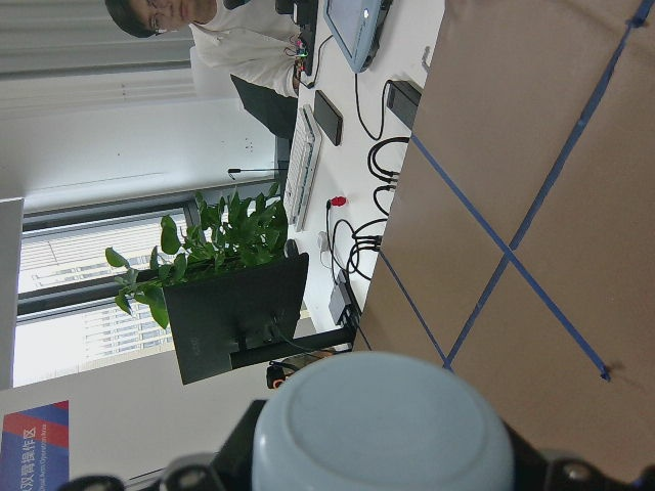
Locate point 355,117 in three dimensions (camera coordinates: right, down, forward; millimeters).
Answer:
(47, -267, 1006)

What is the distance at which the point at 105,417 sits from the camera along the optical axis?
2.40 meters

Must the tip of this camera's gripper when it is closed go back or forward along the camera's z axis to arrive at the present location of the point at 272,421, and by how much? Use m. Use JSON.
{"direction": "back", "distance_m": 0.045}

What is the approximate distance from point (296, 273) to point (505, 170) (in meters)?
0.64

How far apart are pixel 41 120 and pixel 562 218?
3.59 meters

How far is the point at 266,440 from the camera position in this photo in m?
0.11

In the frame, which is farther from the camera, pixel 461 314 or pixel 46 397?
pixel 46 397

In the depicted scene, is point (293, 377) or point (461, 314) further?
point (461, 314)

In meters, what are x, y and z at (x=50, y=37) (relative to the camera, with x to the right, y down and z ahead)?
(-1.765, -1.284, 2.937)

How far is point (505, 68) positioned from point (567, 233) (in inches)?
7.06

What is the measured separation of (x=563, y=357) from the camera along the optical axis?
1.583 feet

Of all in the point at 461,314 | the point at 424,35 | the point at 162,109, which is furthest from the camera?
the point at 162,109

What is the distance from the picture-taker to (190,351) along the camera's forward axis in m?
1.15

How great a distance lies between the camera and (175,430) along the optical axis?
2.39 meters

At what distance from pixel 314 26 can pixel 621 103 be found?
2.921ft

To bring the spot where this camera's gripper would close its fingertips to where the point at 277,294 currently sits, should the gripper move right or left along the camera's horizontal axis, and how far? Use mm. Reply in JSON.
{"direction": "left", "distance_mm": 140}

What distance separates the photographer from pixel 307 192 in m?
1.39

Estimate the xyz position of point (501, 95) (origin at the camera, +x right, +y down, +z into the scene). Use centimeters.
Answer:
(17.6, -15.4, 49.4)

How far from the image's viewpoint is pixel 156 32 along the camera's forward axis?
4.319ft

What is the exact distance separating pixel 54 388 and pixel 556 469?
9.522 ft

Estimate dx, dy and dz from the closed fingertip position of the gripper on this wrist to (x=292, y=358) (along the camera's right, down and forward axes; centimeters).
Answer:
(-12.5, 26.2, 115.3)

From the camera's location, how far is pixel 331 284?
4.414 ft

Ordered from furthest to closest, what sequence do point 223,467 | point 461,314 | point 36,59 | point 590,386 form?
point 36,59 > point 461,314 > point 590,386 > point 223,467

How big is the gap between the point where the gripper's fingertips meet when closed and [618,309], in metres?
0.35

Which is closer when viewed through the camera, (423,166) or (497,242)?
(497,242)

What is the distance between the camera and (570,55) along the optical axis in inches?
16.08

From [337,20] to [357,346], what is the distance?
683 mm
